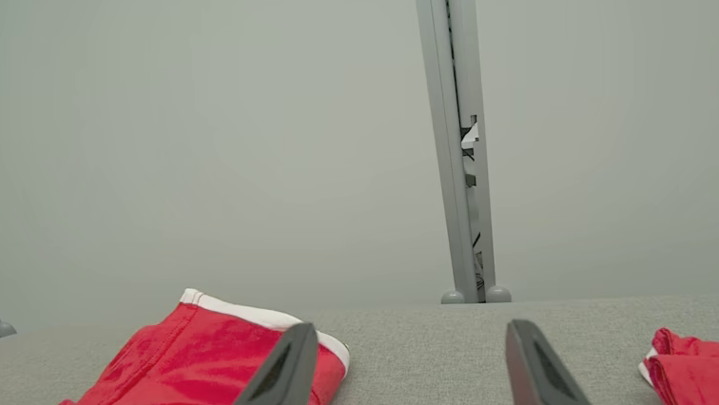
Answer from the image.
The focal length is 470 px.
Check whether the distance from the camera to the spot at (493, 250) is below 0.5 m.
No.
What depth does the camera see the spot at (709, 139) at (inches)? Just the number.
22.1
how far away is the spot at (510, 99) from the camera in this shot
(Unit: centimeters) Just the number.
62.3
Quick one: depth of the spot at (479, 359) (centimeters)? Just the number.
33.8
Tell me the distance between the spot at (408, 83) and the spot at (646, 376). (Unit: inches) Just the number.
18.7
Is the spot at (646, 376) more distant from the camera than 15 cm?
Yes.
